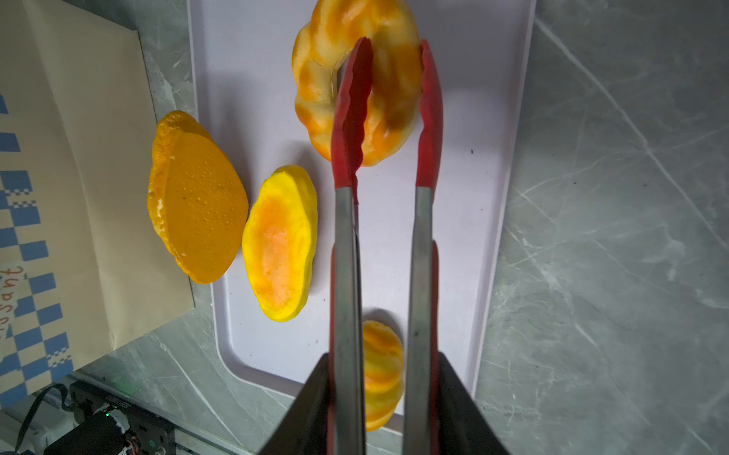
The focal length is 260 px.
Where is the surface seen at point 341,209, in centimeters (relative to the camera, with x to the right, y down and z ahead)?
(-1.3, -0.3, 8.3)

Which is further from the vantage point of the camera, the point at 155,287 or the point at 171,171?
the point at 155,287

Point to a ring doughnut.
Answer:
(316, 98)

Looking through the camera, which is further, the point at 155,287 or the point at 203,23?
the point at 155,287

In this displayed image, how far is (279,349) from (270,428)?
109 mm

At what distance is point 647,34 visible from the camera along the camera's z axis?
15.2 centimetres

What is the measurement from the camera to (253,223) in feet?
0.659

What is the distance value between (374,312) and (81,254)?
0.820 ft

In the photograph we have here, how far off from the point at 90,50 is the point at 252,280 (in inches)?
9.29

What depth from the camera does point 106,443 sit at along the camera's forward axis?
0.343 metres

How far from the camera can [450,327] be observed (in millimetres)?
215

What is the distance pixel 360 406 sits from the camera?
7.1cm

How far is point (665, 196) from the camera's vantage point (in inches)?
6.43

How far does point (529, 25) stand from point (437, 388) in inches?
7.77

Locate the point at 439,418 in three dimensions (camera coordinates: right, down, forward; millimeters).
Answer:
(15, 48, 66)

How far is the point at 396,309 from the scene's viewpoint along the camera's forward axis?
0.225 m

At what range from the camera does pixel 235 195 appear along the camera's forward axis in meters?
0.222

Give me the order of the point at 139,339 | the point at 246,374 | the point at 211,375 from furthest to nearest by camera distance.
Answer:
the point at 139,339 > the point at 211,375 > the point at 246,374
